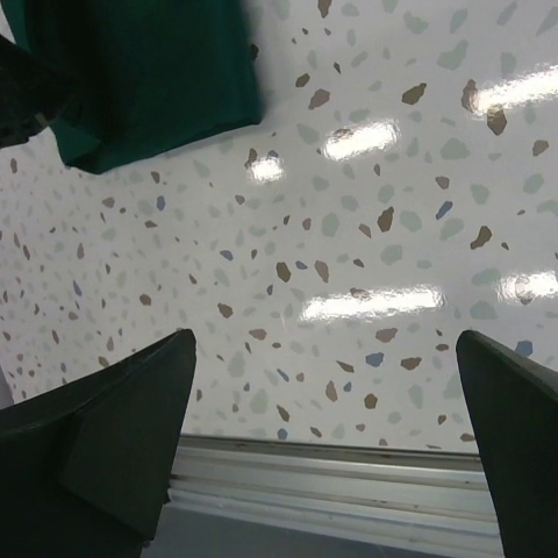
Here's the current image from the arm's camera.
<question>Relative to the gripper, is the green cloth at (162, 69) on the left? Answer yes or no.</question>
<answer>yes</answer>
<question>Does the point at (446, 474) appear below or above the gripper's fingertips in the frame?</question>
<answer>below</answer>
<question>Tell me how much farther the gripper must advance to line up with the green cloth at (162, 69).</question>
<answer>30.2 cm</answer>
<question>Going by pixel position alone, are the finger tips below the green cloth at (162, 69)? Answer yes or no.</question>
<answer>yes</answer>
